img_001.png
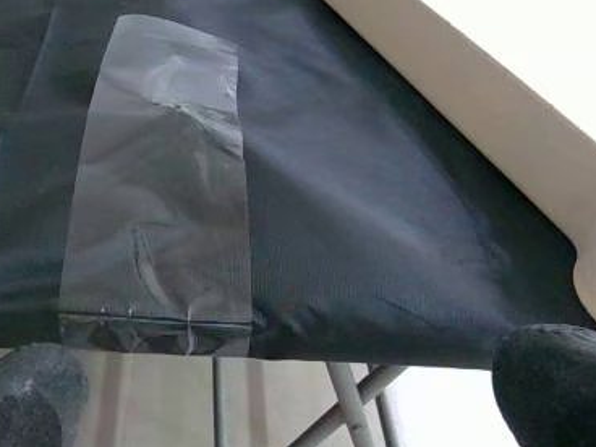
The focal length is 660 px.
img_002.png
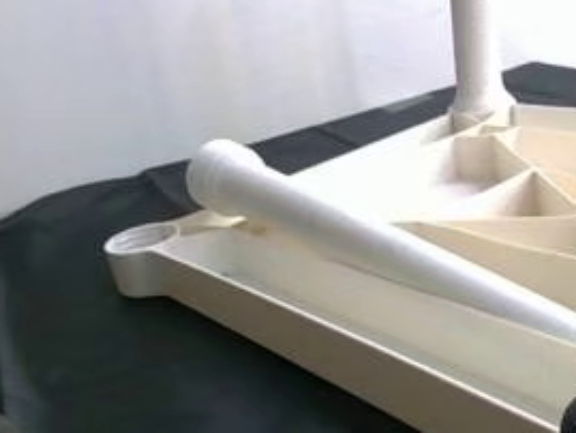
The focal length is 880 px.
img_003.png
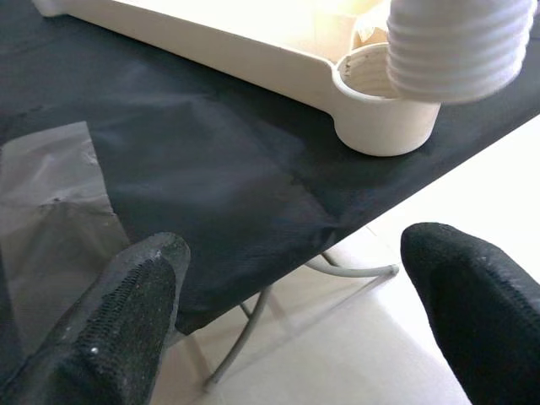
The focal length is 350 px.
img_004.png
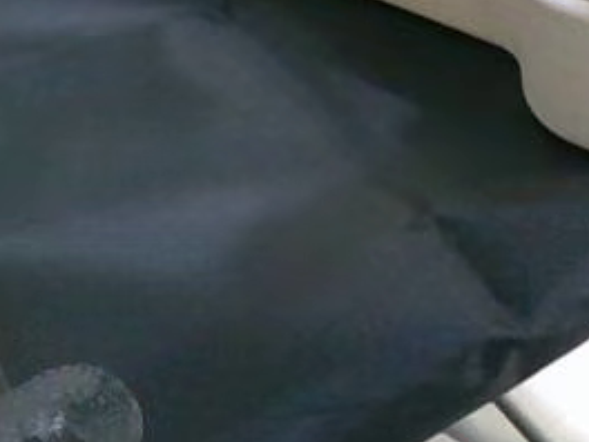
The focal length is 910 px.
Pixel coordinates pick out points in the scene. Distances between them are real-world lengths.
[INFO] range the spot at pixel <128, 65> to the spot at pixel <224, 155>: 1.9 inches
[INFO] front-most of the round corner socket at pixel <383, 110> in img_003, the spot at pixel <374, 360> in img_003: the round corner socket at pixel <383, 110> in img_003
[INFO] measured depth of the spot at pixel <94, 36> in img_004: 10.1 inches
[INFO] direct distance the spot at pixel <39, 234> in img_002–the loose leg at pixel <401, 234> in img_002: 17.8 inches
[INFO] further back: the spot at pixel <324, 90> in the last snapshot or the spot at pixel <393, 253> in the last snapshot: the spot at pixel <324, 90> in the last snapshot
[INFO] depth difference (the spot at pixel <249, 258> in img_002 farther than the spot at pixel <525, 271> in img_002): 4.1 inches
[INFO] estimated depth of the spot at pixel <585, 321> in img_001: 8.0 inches
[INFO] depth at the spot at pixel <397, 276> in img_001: 8.0 inches
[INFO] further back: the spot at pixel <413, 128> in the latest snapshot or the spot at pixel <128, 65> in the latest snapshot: the spot at pixel <128, 65> in the latest snapshot
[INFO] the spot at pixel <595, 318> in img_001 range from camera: 8.0 inches
